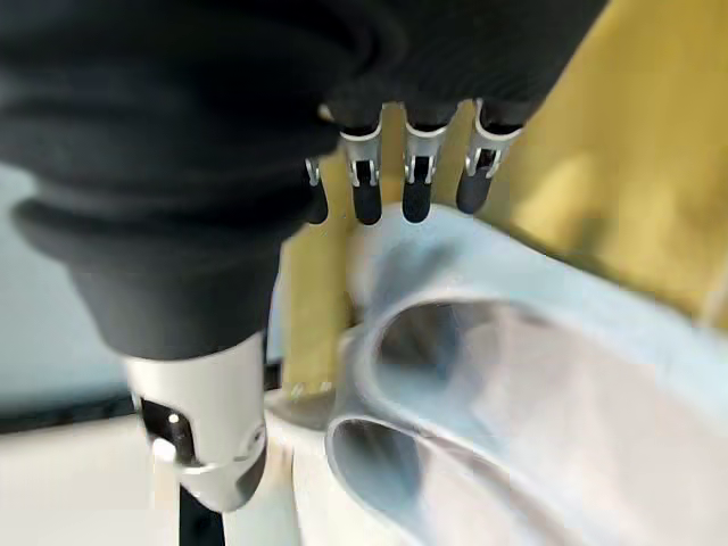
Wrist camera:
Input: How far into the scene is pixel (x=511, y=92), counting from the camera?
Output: 0.074 m
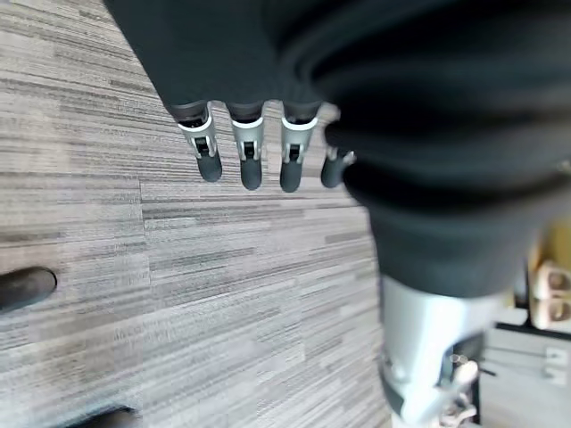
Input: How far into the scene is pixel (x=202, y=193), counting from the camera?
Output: 0.656 m
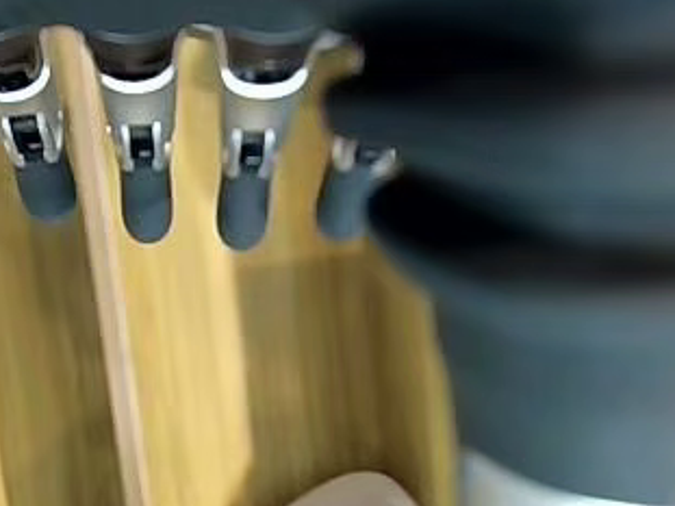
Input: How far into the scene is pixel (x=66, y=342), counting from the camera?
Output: 0.428 m
